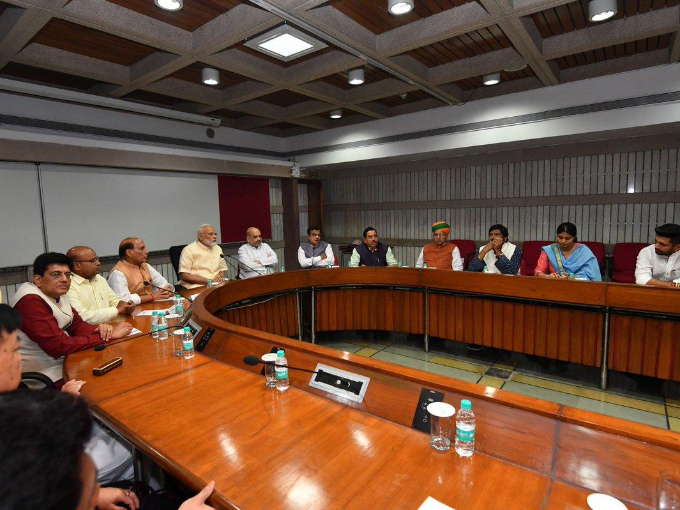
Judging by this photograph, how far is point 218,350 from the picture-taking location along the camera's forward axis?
2.13 metres

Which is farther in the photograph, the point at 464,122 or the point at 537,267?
the point at 464,122

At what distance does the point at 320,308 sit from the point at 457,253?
1913mm

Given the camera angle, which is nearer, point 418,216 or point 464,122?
point 464,122

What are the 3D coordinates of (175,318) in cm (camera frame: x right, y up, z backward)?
(-133, -51, -294)

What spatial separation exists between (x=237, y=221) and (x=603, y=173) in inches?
235

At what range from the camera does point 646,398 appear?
10.4 ft

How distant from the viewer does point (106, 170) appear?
5.08 meters

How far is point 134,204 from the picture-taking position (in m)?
5.40

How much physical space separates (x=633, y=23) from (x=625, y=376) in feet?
10.6

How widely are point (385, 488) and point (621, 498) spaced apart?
2.10 ft

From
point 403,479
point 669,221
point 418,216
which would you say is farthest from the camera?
point 418,216

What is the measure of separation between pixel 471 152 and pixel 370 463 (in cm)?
591

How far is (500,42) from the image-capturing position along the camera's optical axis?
384 cm

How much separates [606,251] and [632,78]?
7.66ft

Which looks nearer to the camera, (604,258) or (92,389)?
(92,389)

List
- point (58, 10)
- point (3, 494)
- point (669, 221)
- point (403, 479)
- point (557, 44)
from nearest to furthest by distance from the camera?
point (3, 494), point (403, 479), point (58, 10), point (557, 44), point (669, 221)

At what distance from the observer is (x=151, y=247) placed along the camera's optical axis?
565 cm

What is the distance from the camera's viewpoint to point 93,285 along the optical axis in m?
3.18

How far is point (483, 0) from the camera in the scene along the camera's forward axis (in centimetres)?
282

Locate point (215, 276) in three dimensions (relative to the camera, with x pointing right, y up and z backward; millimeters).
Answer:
(-1590, -275, -4642)

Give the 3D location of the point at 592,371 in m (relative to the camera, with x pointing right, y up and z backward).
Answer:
(2.48, -1.15, -3.77)

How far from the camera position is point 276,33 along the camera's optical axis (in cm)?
320
